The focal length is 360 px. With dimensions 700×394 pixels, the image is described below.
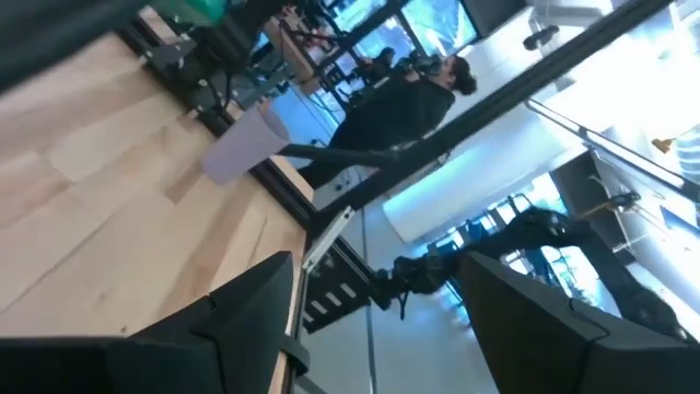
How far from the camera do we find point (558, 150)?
4.020 m

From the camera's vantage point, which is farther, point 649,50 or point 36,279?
point 649,50

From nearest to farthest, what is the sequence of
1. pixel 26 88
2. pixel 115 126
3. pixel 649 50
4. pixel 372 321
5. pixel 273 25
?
pixel 26 88 < pixel 115 126 < pixel 273 25 < pixel 372 321 < pixel 649 50

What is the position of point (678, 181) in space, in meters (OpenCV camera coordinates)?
(2.285, -0.135, 2.454)

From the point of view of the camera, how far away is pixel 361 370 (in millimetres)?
2171

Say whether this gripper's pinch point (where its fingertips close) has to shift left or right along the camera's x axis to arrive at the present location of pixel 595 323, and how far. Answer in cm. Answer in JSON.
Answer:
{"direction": "right", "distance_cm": 3.5}

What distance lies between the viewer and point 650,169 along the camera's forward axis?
264.9 centimetres

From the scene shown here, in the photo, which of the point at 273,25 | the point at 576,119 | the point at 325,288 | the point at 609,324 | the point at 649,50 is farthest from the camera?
the point at 576,119

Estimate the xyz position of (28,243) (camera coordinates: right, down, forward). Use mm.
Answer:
(-266, 35, 289)

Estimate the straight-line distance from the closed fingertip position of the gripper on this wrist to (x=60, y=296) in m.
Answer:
0.311

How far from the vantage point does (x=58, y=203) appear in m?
0.328

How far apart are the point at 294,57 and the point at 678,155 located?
2.774 metres

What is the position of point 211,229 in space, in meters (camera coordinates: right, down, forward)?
(-0.196, 0.040, 0.491)

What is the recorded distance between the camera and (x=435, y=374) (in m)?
3.110

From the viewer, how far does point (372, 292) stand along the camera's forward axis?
80.9 cm

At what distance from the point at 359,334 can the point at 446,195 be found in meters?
2.391

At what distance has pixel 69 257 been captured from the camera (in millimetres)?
309

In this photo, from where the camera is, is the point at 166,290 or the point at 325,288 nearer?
the point at 166,290

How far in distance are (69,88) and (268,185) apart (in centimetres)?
34.1

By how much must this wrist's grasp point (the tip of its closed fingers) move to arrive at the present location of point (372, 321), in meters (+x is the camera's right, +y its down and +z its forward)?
(0.141, 0.892, 2.561)

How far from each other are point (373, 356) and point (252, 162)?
2.180m

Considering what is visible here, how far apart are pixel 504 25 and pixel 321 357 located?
13.258 feet

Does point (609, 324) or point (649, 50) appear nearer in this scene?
point (609, 324)

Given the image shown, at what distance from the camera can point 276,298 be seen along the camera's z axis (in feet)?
0.278

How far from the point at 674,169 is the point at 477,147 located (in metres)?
1.901

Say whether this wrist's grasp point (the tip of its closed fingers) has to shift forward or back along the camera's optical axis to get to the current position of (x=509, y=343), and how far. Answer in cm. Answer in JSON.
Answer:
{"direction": "back", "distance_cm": 2.8}

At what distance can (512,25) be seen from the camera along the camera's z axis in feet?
13.155
